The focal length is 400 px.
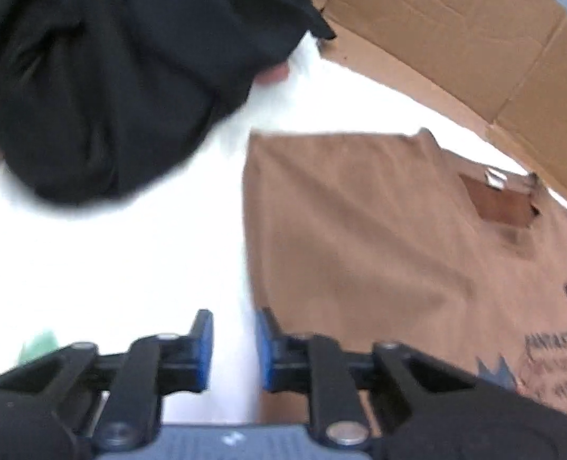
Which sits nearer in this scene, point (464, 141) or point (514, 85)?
point (464, 141)

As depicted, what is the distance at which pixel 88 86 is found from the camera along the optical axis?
227mm

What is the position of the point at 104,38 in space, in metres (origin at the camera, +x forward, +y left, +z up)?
(0.231, 0.122, 0.136)

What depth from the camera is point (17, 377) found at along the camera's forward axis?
6.9 cm

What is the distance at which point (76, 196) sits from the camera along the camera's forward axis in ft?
0.71

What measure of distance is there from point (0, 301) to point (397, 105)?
1.349 feet

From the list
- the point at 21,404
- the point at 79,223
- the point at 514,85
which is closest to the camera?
the point at 21,404

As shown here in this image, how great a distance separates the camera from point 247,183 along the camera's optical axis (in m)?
0.26

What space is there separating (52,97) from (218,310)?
0.18m

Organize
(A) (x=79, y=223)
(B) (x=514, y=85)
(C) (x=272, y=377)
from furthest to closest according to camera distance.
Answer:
(B) (x=514, y=85), (A) (x=79, y=223), (C) (x=272, y=377)

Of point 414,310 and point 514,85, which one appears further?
point 514,85

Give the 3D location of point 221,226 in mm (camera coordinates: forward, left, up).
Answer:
(250, 40, 2)

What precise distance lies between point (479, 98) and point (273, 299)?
495 millimetres

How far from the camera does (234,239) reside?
249 millimetres

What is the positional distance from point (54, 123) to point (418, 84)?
481 millimetres

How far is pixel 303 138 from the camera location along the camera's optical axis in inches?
12.10

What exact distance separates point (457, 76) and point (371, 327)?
451 millimetres

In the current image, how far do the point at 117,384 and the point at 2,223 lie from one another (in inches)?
7.61

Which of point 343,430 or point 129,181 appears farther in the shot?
point 129,181

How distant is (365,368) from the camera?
0.10 meters

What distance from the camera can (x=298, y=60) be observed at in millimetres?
352

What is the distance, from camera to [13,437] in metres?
0.05

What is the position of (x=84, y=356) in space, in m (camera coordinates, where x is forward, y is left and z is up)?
(0.083, 0.048, -0.031)
